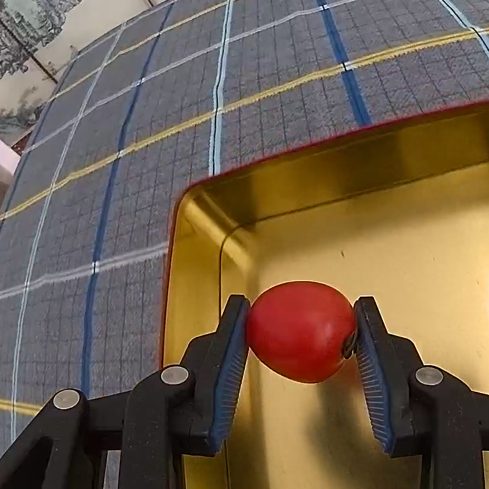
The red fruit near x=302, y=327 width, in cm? ~3.2cm
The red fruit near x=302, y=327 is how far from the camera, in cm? ~9.9cm
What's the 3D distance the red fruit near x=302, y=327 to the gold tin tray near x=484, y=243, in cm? ~10.5cm
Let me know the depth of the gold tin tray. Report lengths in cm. ~15.6cm
